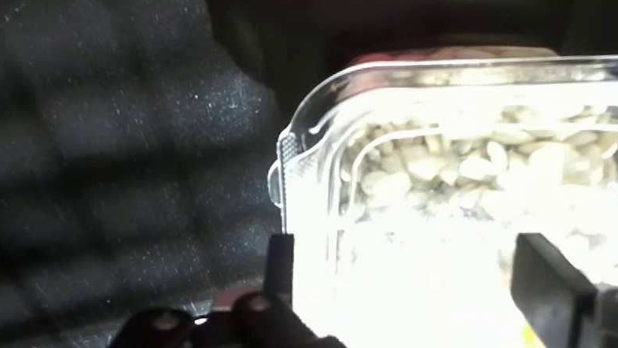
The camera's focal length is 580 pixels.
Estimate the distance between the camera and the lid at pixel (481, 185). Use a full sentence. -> From where the picture was taken, the lid at pixel (481, 185) is about 0.221 m away.
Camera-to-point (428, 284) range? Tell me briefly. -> Along the camera's viewing axis, point (428, 284) is 0.244 m out.
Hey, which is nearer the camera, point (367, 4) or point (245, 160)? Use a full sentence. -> Comparing how far point (367, 4) and point (245, 160) are from the camera, the nearer is point (367, 4).
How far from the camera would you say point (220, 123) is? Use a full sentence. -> From where the picture was taken, point (220, 123) is about 0.255 m away.
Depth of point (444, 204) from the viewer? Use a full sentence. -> In this image, the depth of point (444, 204) is roughly 0.224 m.
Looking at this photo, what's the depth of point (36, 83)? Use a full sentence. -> From the look of it, point (36, 83) is 0.239 m from the camera.
